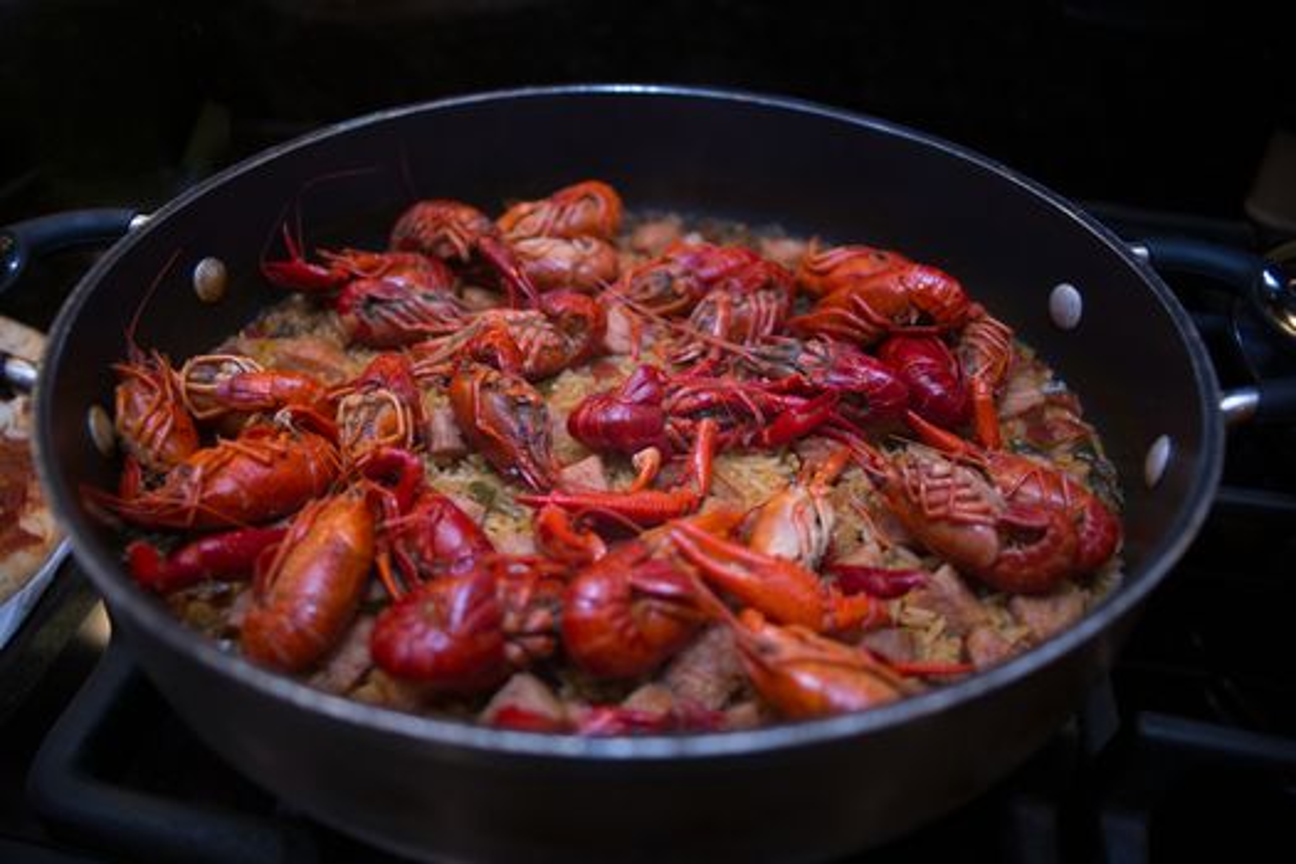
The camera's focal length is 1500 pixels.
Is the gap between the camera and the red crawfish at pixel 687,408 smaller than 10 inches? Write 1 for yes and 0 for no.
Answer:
0
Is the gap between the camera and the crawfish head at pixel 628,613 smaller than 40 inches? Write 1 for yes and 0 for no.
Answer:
1
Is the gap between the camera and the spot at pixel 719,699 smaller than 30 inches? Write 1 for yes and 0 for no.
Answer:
1
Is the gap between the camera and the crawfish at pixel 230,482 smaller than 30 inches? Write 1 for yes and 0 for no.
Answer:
1
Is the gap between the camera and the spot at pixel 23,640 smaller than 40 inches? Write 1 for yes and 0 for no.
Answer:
1
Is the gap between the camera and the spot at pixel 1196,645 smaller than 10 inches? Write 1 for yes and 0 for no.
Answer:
0
